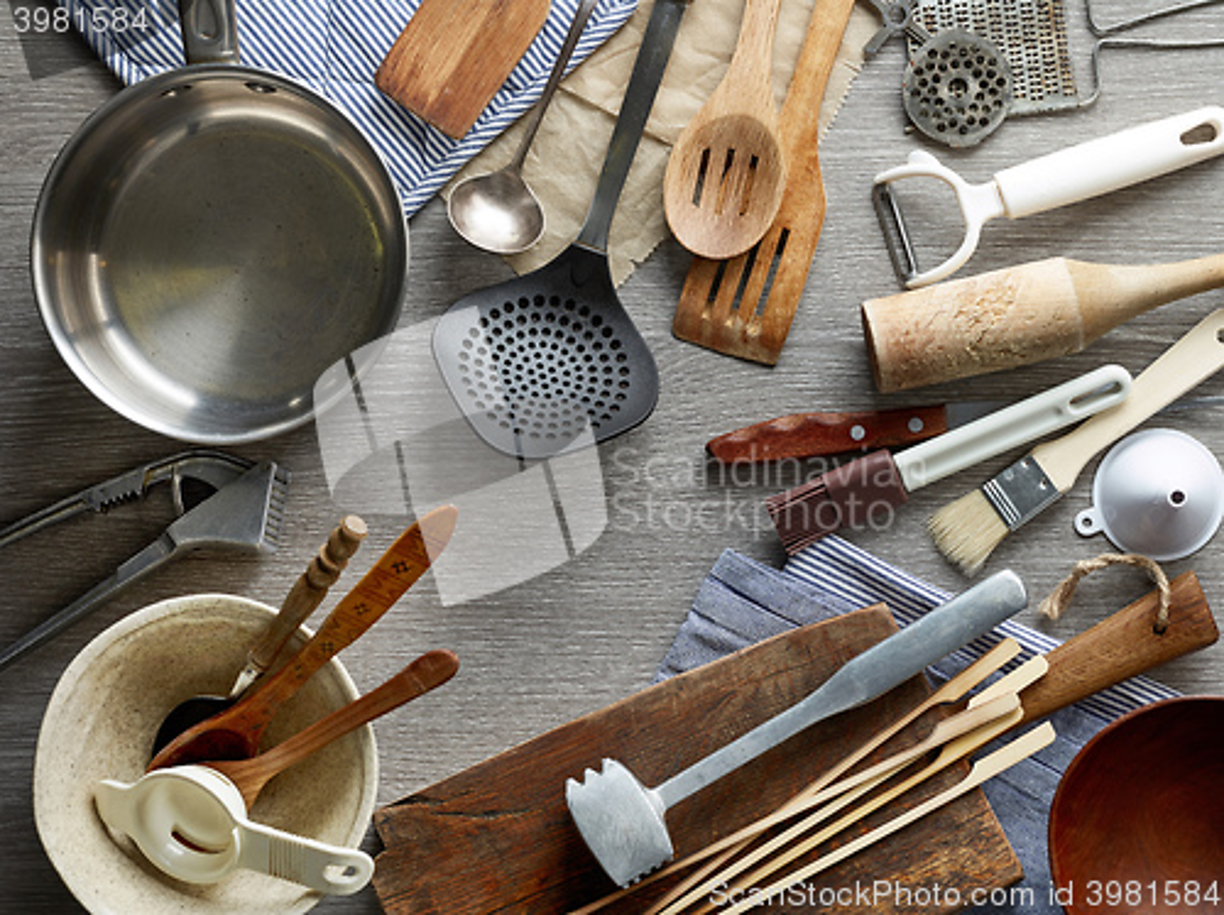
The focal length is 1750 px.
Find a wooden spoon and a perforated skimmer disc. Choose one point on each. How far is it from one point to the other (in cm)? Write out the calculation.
Wooden spoon: at (319, 649), depth ≈ 79.1 cm
Perforated skimmer disc: at (547, 360), depth ≈ 90.5 cm
Gap in the image plane ≈ 16.8 cm
Depth gap = 90.5 - 79.1 = 11.4 cm
Total distance = sqrt(gap in the image plane^2 + depth gap^2) = sqrt(16.8^2 + 11.4^2) = 20.3 cm
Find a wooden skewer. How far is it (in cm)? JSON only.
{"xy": [1014, 681], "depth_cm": 87.6}
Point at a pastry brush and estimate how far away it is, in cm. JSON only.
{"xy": [933, 458], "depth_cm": 91.0}
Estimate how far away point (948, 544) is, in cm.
91.5
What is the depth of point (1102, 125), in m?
0.929
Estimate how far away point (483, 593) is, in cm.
90.9
